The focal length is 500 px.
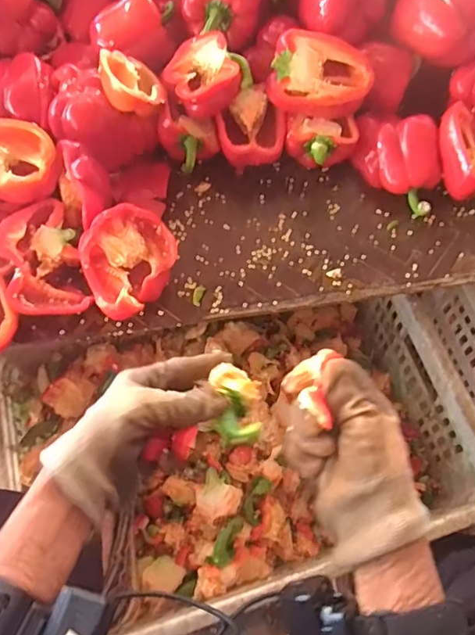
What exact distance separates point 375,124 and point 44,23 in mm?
431

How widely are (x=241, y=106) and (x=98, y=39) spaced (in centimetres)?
18.4

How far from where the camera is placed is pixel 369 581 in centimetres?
32.5

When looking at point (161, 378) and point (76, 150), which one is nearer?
point (161, 378)

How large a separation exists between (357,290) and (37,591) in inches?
15.37

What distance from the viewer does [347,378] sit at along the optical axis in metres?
0.360

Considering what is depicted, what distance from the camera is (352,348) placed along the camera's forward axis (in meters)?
0.765

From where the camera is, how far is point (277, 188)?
1.949 feet

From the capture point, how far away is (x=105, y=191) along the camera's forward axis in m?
0.547

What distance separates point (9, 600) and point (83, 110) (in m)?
0.457

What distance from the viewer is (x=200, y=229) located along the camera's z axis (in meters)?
0.579

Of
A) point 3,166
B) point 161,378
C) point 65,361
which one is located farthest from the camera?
point 65,361

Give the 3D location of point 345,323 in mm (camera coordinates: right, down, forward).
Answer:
(169, 9, 778)

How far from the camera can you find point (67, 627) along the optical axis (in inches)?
11.95

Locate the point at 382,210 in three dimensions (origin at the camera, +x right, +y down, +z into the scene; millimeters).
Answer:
(168, -124, 573)

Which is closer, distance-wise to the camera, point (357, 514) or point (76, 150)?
point (357, 514)

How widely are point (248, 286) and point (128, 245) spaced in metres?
0.134

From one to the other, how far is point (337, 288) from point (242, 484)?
264mm

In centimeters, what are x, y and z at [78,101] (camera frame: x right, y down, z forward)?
(-17.1, -23.2, 53.5)

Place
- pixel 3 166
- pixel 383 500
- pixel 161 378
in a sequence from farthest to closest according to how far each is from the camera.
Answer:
1. pixel 3 166
2. pixel 161 378
3. pixel 383 500

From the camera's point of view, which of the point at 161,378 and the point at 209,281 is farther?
the point at 209,281

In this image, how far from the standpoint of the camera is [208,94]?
541 mm

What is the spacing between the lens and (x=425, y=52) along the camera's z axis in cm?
55.1
